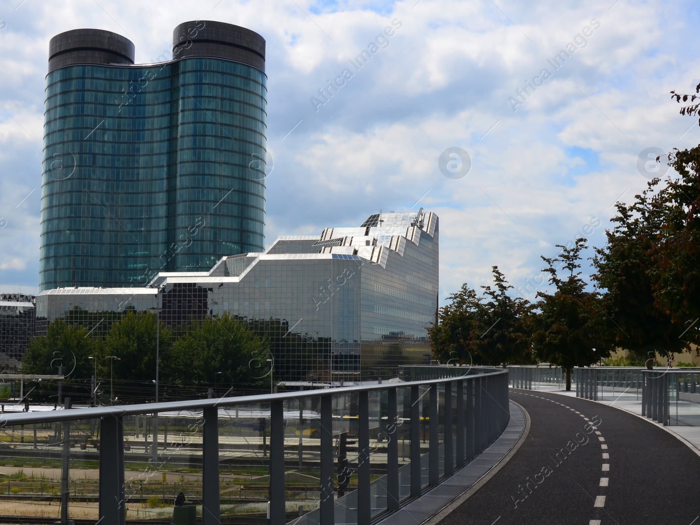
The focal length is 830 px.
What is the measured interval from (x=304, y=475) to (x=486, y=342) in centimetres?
6028

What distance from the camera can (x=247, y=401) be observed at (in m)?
5.36

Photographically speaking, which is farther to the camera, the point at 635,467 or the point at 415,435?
the point at 635,467

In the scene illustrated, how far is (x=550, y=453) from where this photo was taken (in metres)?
14.2

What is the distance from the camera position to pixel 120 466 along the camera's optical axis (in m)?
4.20

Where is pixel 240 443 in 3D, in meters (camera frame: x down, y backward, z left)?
(1.18, -5.43, 0.72)

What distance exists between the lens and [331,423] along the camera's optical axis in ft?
22.9

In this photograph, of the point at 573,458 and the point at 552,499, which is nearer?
the point at 552,499

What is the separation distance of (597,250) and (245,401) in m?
34.0

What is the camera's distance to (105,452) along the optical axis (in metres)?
4.12

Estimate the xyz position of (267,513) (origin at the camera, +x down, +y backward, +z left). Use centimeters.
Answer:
(175, -580, 57)

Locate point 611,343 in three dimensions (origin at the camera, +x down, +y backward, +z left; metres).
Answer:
(3.50, -35.57, -11.21)

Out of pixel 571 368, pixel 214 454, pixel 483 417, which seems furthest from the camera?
pixel 571 368

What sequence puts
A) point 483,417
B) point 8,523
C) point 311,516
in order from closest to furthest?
1. point 8,523
2. point 311,516
3. point 483,417

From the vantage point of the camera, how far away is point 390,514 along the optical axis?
858 centimetres

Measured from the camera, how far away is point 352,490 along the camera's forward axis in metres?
7.62

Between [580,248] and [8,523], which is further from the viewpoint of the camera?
[580,248]

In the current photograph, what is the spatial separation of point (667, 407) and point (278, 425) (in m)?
18.0

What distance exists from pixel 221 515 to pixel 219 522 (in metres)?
0.04

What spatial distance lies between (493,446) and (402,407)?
6.87 meters

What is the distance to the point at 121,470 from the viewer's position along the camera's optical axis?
4.20m

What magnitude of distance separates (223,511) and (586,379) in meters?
34.3

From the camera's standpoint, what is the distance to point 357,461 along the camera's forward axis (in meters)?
7.80
